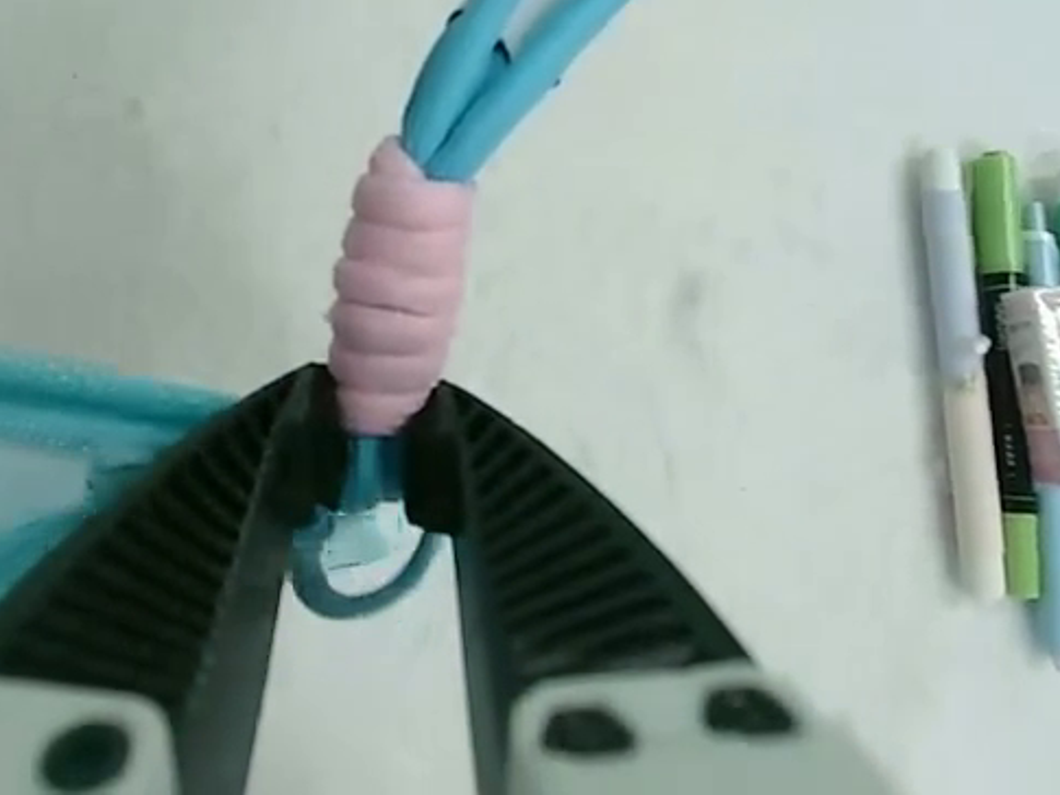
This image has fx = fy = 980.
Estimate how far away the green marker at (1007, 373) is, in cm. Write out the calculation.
Actual span: about 13.9 cm
Edge pixels: (992, 154), (1024, 598)
Span in the image = sqrt((1024 - 992)^2 + (598 - 154)^2) = 445 px
Depth = focal length * actual span / span in the image = 980 * 13.9 / 445 = 30.6 cm
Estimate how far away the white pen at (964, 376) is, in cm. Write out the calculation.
Actual span: about 14.2 cm
Edge pixels: (940, 149), (988, 598)
Span in the image = sqrt((988 - 940)^2 + (598 - 149)^2) = 452 px
Depth = focal length * actual span / span in the image = 980 * 14.2 / 452 = 30.8 cm
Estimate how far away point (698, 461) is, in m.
0.315
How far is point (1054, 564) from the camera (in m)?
0.305
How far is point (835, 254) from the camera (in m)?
0.325
